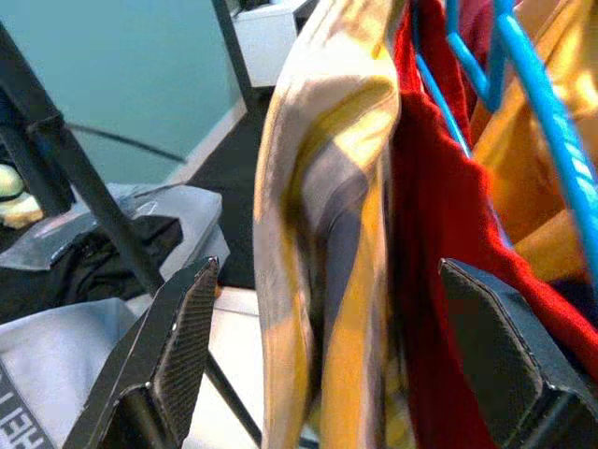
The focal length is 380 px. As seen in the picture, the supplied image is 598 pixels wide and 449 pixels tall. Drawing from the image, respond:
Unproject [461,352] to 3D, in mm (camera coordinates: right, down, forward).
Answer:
(41, 34, 95)

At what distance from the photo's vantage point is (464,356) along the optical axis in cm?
9.3

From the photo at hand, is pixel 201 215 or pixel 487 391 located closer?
pixel 487 391

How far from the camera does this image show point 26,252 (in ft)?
2.312

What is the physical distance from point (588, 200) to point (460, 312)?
1.67 inches

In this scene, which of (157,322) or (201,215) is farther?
(201,215)

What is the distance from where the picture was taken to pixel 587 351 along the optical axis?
87mm

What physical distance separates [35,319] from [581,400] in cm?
48.9

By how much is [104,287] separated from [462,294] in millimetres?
770

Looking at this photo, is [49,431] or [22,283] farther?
[22,283]

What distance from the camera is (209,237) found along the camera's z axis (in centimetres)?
92.7

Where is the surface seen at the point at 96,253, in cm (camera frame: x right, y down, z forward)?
(-39.9, 7.2, 73.8)

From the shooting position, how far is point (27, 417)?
37.1 centimetres

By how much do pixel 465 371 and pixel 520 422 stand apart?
0.072ft

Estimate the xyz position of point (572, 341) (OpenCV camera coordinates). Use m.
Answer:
(0.066, 0.030, 0.090)

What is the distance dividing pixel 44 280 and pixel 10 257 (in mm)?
83

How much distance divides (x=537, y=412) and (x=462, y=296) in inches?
1.28

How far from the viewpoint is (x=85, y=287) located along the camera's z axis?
713 millimetres

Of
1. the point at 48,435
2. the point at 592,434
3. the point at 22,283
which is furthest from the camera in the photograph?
the point at 22,283

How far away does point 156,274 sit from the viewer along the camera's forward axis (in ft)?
0.983

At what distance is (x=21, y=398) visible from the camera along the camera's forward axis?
0.375 metres

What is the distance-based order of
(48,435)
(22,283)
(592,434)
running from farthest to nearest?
1. (22,283)
2. (48,435)
3. (592,434)

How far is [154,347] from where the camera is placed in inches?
2.87
